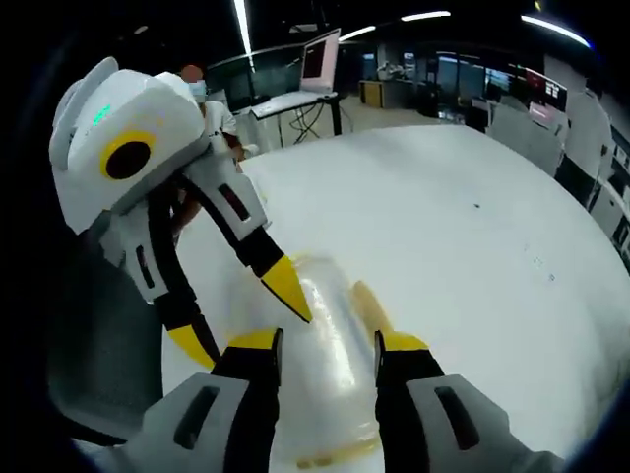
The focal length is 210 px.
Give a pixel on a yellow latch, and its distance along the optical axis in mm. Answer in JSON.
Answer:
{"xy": [368, 300], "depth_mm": 236}

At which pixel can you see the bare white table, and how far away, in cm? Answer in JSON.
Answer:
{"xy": [463, 246], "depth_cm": 26.8}

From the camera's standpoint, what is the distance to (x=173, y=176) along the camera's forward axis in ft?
0.32

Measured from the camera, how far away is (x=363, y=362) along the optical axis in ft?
0.61

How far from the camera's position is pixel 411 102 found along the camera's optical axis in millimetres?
3887

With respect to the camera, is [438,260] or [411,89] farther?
[411,89]

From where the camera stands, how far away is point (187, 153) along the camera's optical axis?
87 millimetres

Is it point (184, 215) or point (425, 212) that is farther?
point (425, 212)

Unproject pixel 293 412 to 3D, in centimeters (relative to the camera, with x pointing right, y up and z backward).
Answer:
(-2.9, -17.1, -15.4)

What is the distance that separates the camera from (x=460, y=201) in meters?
0.34

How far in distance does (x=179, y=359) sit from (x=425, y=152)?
2.311 ft

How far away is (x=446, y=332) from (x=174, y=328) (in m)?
0.25

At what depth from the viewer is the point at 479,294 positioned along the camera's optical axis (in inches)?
8.28

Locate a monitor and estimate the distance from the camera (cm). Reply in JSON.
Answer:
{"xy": [320, 60], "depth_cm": 54.3}

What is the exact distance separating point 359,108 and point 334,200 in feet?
15.87

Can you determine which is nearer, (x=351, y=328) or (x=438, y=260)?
(x=351, y=328)

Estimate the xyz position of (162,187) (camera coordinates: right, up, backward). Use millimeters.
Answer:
(-99, 32, -98)

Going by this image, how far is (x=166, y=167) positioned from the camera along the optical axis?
82 millimetres

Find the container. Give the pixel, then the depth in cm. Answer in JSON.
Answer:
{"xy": [330, 364], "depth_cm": 18.9}

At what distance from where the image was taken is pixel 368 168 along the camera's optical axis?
0.46m

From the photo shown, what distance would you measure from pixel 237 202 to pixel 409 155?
517 millimetres
